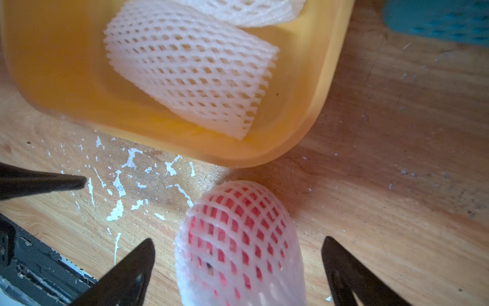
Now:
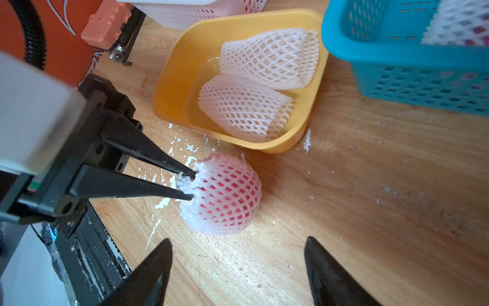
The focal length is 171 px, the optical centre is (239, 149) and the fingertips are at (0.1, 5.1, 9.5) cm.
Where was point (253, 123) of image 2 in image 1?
[220, 106]
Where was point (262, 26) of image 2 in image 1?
out of view
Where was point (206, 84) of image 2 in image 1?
[112, 24]
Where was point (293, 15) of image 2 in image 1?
out of view
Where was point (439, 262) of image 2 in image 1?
[447, 242]
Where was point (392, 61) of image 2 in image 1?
out of view
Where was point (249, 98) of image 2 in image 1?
[204, 57]
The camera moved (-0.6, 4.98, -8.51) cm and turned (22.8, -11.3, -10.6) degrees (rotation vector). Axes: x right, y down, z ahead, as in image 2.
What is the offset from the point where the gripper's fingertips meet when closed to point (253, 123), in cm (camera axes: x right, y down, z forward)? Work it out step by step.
In image 1: (220, 106)
Lens distortion: small
Without the rotation = (220, 106) rotated by (-22.8, 11.3, 10.6) degrees = (256, 175)
Parallax in y = 175 - 123 = 52 px
Pixels from centre = 175 - 149 = 26 px
Depth = (focal length * move down - pixels from centre * move ahead) / parallax = (171 * 4.98 - 26 * (-8.51)) / 52 = (851.58 - (-221.26)) / 52 = 1072.84 / 52 = 20.6 cm
Right of the camera ~ 1.7 cm
Down from the camera ~ -2.9 cm
From the fingertips = (right, down, depth) - fingertips = (1.7, -2.9, 20.6) - (0.1, 5.1, 9.5) = (1.6, -8.0, 11.1) cm
Between the fingers? no
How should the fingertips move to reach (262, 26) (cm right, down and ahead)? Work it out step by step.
In image 1: out of view, so can't triangulate
Depth ~ 23.3 cm
Right of the camera ~ 3.2 cm
Down from the camera ~ -15.5 cm
From the fingertips = (right, down, depth) - fingertips = (3.2, -15.5, 23.3) - (0.1, 5.1, 9.5) = (3.1, -20.6, 13.8) cm
Between the fingers? no
